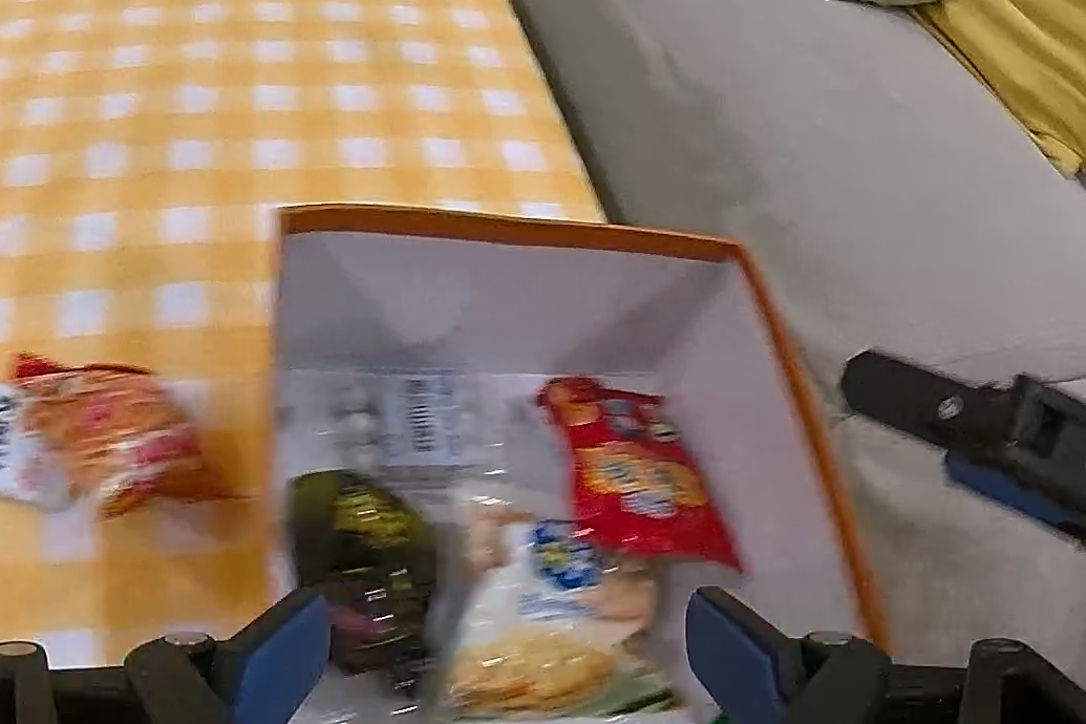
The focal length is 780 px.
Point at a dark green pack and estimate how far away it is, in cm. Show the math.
Position in the image: (363, 535)
Opposite edges: (362, 477), (362, 672)
Apparent size = 672 - 477 = 195 px
Real size ~ 7.8 cm
Distance = focal length * real size / apparent size = 780 * 7.8 / 195 = 31.2 cm
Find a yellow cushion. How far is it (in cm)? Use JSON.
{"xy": [1071, 21], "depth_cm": 72.7}
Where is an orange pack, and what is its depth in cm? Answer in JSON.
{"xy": [116, 435], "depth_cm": 27.8}
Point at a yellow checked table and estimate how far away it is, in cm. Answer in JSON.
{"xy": [137, 84], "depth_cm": 46.4}
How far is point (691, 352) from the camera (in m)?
0.380
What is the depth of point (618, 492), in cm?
34.1
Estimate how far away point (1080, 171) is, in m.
0.792
